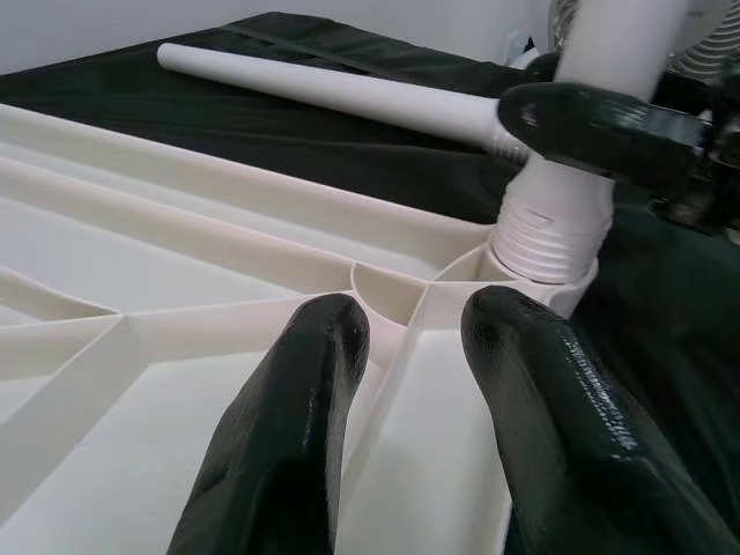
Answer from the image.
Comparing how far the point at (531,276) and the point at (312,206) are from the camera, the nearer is the point at (531,276).
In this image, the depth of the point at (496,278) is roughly 8 inches.
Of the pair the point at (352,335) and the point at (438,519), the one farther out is the point at (438,519).
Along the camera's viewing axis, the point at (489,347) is 3 inches out.
